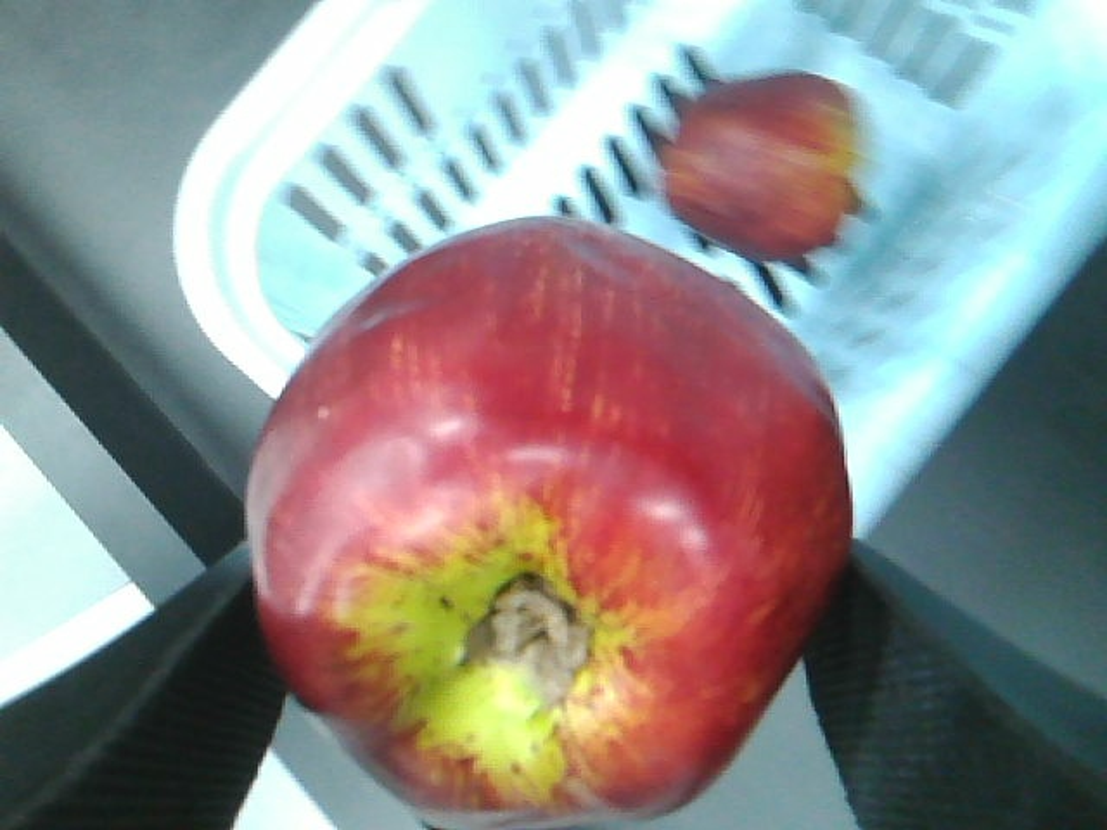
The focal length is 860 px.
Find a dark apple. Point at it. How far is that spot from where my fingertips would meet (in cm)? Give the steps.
Where the fingertips would meet: at (559, 600), depth ≈ 12.0 cm
Dark apple: at (547, 500), depth ≈ 8.7 cm
Ahead = object depth − fingertip depth = 8.7 − 12.0 = -3.3 cm
Right of the fingertips ≈ -0.1 cm
Down from the fingertips ≈ -1.8 cm
Total distance = √(ahead² + right² + down²) = √((-3.3)² + (-0.1)² + (-1.8)²) = 3.8 cm
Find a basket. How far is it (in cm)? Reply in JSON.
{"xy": [402, 125], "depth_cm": 28.2}
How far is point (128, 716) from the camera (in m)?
0.075
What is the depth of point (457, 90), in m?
0.292
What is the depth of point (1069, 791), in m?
0.070
